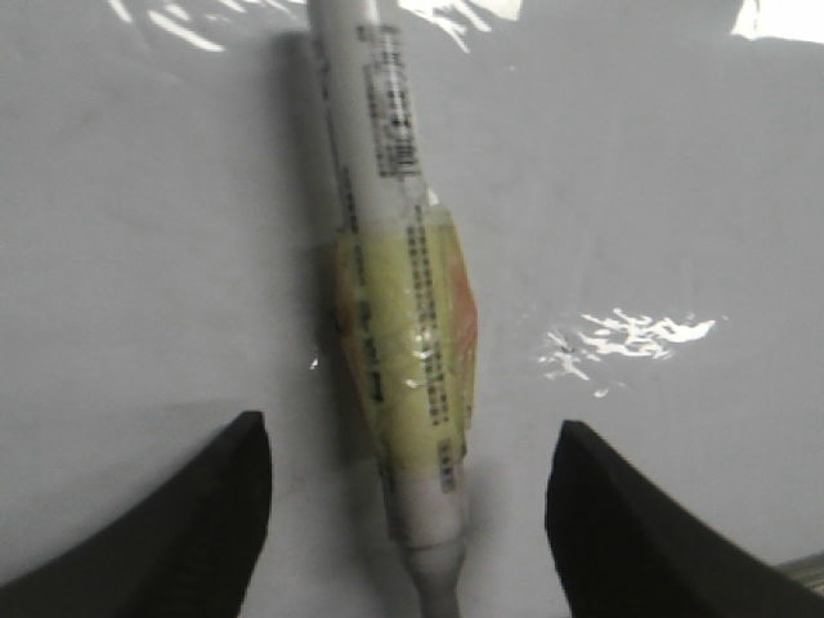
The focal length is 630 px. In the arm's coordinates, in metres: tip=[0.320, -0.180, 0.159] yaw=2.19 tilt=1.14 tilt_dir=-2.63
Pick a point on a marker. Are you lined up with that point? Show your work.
Marker: pixel (401, 335)
Going straight down, the gripper lands at: (410, 463)
Error right in the picture ≈ -0.009 m
Error up in the picture ≈ 0.008 m
Picture right, in the arm's axes = (cos(yaw), sin(yaw)) = (cos(2.19), sin(2.19)) = (-0.580, 0.814)
Picture up, in the arm's axes = (-sin(yaw), cos(yaw)) = (-0.814, -0.580)
Move = error right * picture right + error up * picture up = -0.009 * (-0.580, 0.814) + 0.008 * (-0.814, -0.580) = (-0.001, -0.012) m
Goal = tip + move = (0.320, -0.180) + (-0.001, -0.012) = (0.319, -0.192) m
Length of the move = sqrt((-0.001)^2 + (-0.012)^2) = 0.012 m
Lined up (within 0.02 m)? 0.012 < 0.02, so yes
